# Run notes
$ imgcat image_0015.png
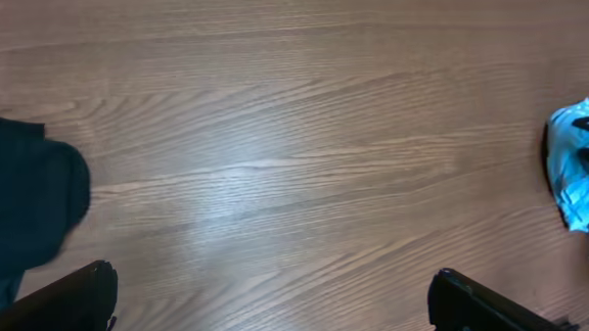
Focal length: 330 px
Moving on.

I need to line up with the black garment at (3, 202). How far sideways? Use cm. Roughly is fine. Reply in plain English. Looks like 30 cm to the left.
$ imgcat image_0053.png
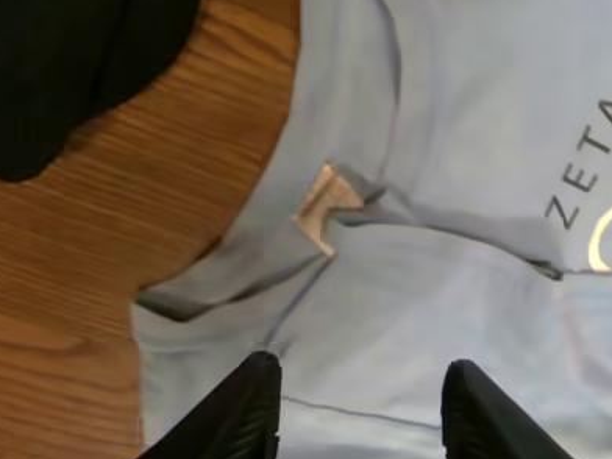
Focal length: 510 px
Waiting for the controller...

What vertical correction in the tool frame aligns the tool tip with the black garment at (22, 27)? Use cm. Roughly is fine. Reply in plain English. 5 cm up in the tool frame.
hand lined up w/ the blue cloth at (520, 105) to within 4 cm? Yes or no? No
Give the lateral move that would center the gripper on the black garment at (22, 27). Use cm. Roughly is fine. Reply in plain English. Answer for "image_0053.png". That's 11 cm to the left.
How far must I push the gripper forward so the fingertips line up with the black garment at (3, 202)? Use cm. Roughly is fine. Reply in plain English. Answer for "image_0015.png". About 23 cm.
